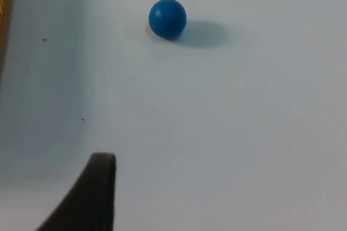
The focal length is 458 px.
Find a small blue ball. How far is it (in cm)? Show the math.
Location: (166, 18)
Edges: (158, 36), (176, 1)
Size in the image = sqrt((176 - 158)**2 + (36 - 1)**2) = 39 px
True size ~ 4.3 cm
Depth = focal length * true size / size in the image = 458 * 4.3 / 39 = 50.5 cm
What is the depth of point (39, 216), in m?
0.396
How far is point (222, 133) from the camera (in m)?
0.442
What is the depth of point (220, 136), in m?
0.441
